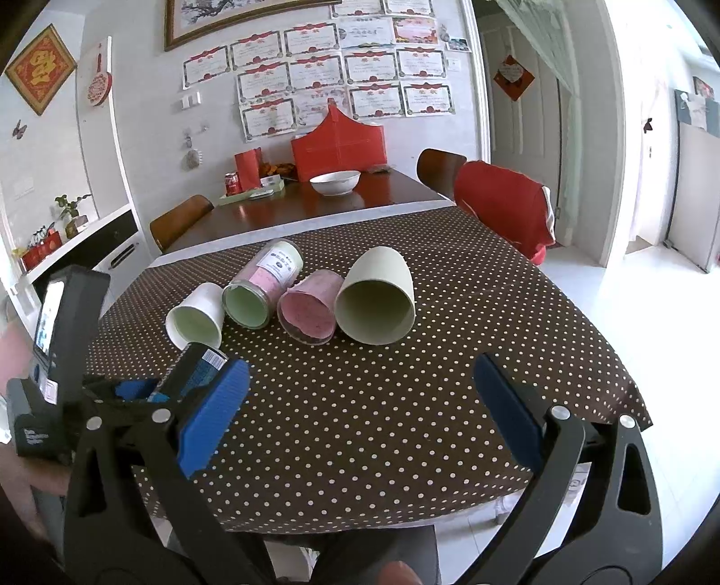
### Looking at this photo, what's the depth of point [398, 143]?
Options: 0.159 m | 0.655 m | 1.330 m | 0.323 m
1.330 m

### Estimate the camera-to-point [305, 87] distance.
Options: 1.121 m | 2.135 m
1.121 m

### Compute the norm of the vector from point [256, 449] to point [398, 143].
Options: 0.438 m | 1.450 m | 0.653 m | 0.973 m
1.450 m

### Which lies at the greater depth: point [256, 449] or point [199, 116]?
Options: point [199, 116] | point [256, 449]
point [199, 116]

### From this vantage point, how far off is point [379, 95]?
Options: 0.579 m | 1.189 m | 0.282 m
1.189 m

